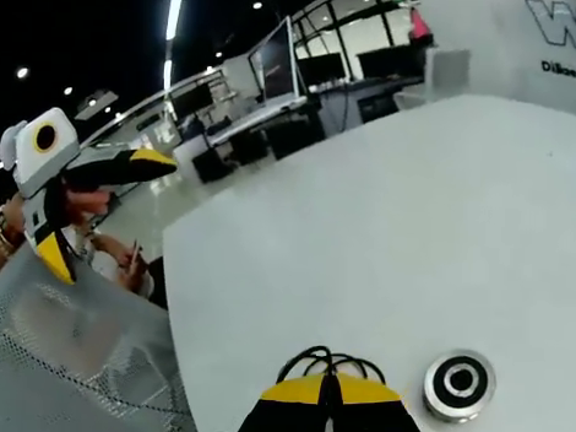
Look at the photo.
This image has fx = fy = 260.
Q1. Can you tell how far the spot at pixel (x=321, y=250) is from the camera? Use inches. A rough figure will do. Just the number.
A1. 10

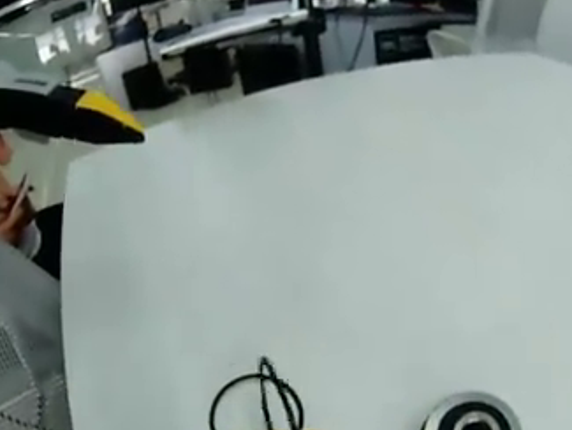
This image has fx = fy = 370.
Q2. Can you tell how far the spot at pixel (x=136, y=136) is from the camera? Use inches. A rough figure will do. Just the number.
A2. 8

